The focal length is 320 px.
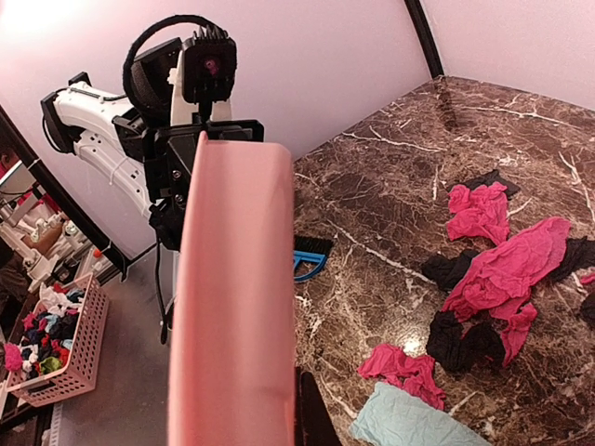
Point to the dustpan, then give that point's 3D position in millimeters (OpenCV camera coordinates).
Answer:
[237, 307], at (-13, 20, 75)

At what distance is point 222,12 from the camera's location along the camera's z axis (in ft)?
1.882

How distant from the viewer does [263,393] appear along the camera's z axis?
65mm

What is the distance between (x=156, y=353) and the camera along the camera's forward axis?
461 mm

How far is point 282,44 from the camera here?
0.646 metres

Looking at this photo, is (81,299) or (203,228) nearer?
(203,228)

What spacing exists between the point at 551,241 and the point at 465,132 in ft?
1.026

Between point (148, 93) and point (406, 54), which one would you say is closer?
point (148, 93)

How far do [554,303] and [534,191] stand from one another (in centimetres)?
17.5

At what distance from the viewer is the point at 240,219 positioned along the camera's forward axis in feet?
0.292

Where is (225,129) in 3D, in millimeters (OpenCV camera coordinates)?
(-48, -72, 232)

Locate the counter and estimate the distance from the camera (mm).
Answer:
(390, 177), 522 mm

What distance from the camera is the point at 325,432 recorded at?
0.204ft

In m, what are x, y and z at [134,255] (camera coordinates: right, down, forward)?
(-0.403, 0.083, 0.764)

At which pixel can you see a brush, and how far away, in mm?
(310, 265), 460 mm

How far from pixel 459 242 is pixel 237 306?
1.182ft

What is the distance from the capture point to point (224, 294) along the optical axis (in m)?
0.077

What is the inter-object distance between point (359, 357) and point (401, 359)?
4.9 cm

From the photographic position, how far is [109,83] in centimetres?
56.2

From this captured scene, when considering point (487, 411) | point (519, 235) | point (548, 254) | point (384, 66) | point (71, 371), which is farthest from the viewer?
point (384, 66)
